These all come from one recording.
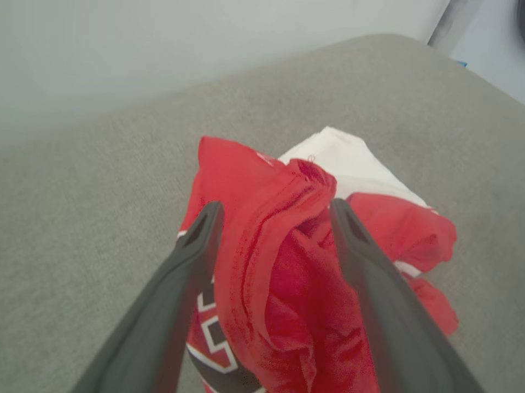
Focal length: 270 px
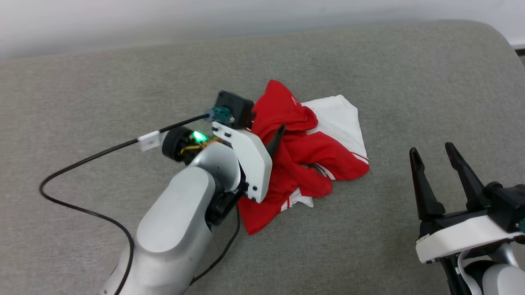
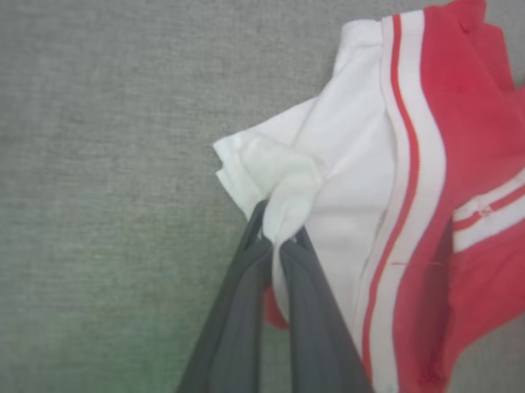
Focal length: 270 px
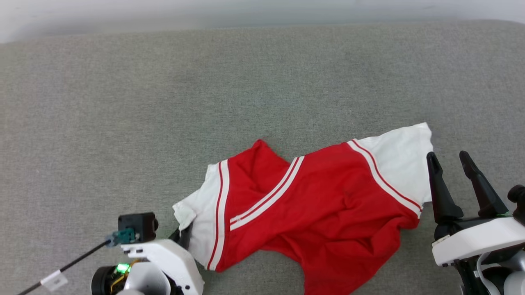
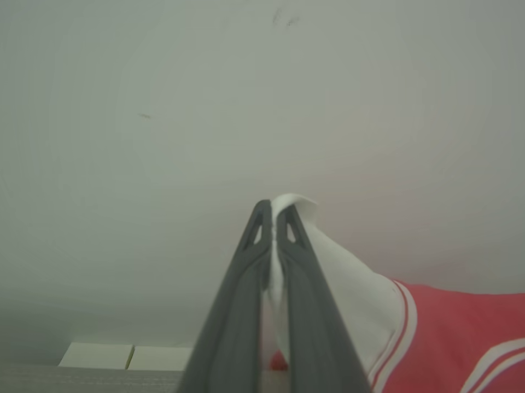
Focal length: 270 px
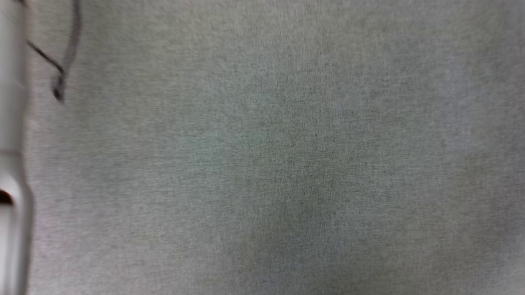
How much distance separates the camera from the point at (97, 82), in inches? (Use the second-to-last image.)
The camera is 9.7 inches from the point at (97, 82).
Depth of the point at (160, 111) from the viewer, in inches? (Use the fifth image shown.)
The depth is 10.1 inches.
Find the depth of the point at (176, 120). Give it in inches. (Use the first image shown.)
I'd say 11.7 inches.
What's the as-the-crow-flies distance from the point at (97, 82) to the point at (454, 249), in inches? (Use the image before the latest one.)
My estimate is 17.3 inches.
